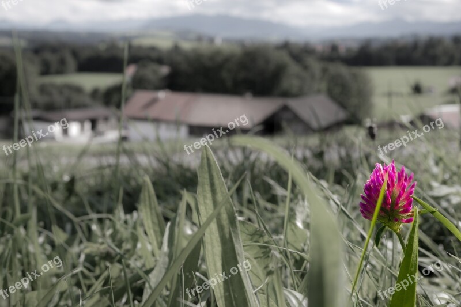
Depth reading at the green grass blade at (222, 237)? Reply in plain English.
The distance from the camera to the green grass blade at (222, 237) is 32.9 cm.

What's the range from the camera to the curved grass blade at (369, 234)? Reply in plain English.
The curved grass blade at (369, 234) is at a depth of 32.3 cm.

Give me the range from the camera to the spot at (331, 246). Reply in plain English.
The estimated depth of the spot at (331, 246) from the camera is 32.0 cm.

